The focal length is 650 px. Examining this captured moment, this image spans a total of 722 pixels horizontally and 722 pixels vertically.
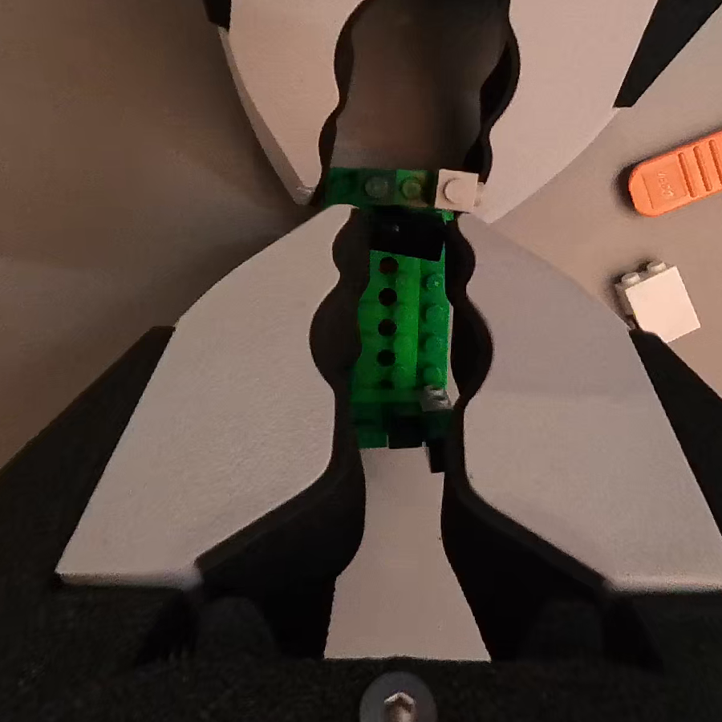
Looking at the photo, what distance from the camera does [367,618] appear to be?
8.24 inches

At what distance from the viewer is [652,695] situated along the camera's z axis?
0.176ft

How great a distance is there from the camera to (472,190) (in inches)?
4.92

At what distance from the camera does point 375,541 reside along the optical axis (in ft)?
0.662

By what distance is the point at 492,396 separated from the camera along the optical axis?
3.28 inches
